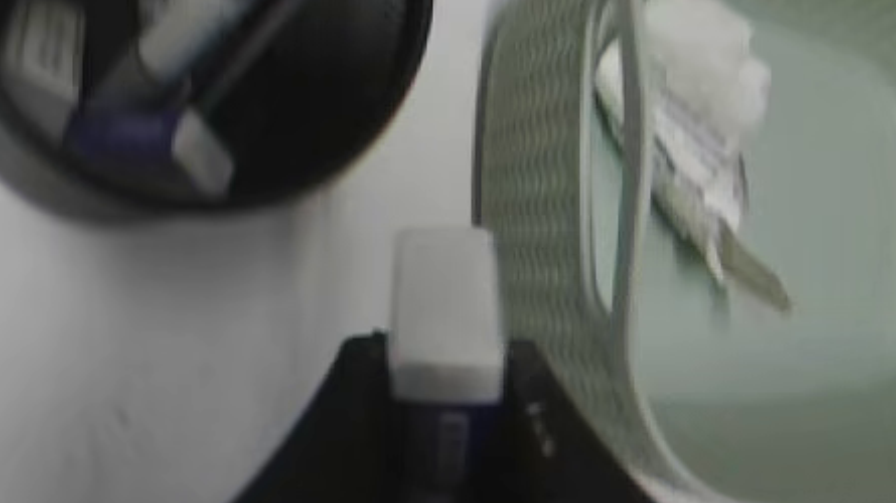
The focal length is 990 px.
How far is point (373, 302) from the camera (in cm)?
27.3
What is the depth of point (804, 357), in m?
0.331
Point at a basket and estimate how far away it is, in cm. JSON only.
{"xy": [548, 206], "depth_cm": 22.6}
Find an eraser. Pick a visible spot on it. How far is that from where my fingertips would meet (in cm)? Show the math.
Where the fingertips would meet: at (440, 437), depth ≈ 12.0 cm
Eraser: at (445, 286), depth ≈ 10.6 cm
Ahead = object depth − fingertip depth = 10.6 − 12.0 = -1.4 cm
Right of the fingertips ≈ 0.0 cm
Down from the fingertips ≈ -2.0 cm
Straight-line distance = √(ahead² + right² + down²) = √((-1.4)² + 0.0² + (-2.0)²) = 2.4 cm
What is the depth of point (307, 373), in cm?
26.3
